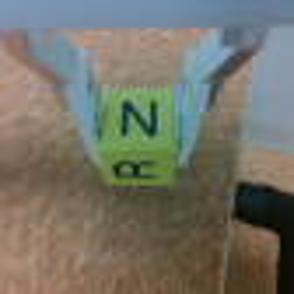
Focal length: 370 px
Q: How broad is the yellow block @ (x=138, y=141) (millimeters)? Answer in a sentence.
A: From the image, the width of the yellow block @ (x=138, y=141) is estimated at 33 mm.
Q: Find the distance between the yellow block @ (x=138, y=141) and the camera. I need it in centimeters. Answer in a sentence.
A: In this image, the depth of the yellow block @ (x=138, y=141) is roughly 17.4 cm.
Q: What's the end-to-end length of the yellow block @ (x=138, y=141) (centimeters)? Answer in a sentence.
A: The overall length of the yellow block @ (x=138, y=141) works out to 5.0 cm.
